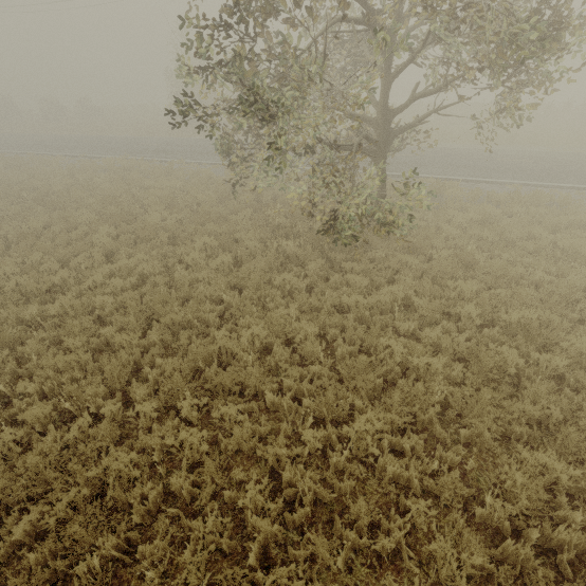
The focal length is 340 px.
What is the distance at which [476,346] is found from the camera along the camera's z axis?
651 cm

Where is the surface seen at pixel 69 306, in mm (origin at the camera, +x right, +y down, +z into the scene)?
(-5078, 292, 7583)

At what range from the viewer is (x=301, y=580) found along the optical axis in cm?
383

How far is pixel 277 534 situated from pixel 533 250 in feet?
32.0

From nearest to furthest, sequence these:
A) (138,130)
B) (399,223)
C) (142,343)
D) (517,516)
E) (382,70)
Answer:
(517,516) → (142,343) → (399,223) → (382,70) → (138,130)

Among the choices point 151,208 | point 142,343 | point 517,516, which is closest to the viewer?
point 517,516

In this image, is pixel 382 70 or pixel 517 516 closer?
pixel 517 516

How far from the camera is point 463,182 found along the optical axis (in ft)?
50.2

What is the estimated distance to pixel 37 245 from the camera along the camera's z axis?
32.3 ft

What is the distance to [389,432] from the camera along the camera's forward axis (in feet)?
16.3

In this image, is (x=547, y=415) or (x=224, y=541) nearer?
(x=224, y=541)

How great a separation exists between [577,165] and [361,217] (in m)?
15.4

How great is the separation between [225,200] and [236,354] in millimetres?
9041

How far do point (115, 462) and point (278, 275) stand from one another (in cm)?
534

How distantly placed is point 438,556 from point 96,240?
10.8 m

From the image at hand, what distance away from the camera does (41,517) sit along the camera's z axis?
4.24 metres

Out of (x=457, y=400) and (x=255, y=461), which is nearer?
(x=255, y=461)

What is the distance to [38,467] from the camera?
4.79m

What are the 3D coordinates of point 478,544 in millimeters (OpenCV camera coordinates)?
(2172, 2941, 4093)

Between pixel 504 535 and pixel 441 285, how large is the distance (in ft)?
16.8

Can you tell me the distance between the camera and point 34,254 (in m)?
9.42

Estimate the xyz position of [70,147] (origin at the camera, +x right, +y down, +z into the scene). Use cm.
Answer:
(-1647, -1076, 2441)

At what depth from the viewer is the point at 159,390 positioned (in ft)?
19.9
